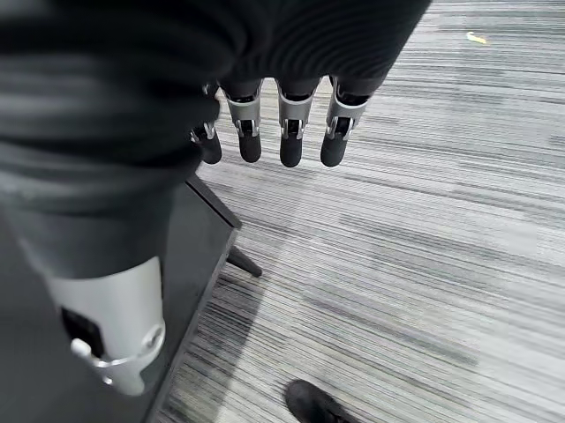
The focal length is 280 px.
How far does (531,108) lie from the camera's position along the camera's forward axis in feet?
2.199

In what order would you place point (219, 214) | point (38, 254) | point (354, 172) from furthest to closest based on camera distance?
point (354, 172)
point (219, 214)
point (38, 254)

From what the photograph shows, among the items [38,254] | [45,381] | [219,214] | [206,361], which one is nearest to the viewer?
[38,254]

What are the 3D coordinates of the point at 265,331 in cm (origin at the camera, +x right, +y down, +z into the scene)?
(-0.9, 23.4, 60.8)

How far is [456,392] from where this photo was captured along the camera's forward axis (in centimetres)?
47.7

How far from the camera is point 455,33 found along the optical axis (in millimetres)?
843

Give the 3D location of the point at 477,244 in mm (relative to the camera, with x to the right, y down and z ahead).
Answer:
(423, 40, 570)

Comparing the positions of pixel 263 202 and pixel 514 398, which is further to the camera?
pixel 263 202

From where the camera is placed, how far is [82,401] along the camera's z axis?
28.1cm

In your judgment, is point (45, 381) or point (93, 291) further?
point (45, 381)

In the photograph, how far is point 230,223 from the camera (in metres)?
0.449

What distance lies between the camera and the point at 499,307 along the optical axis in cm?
51.3

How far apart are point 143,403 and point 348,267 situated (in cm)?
44.9

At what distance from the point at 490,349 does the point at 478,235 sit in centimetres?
22.0

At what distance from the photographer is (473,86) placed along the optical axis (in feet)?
2.445

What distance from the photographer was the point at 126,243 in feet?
0.229

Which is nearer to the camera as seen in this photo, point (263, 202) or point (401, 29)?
point (401, 29)

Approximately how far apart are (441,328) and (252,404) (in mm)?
393

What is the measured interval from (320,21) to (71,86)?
2.24 inches

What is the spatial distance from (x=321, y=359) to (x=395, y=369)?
0.135 meters

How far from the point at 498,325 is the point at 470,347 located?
6.5 centimetres

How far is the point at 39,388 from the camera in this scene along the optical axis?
23.7cm

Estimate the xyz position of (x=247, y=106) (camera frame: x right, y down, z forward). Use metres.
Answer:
(-0.012, -0.064, 0.150)
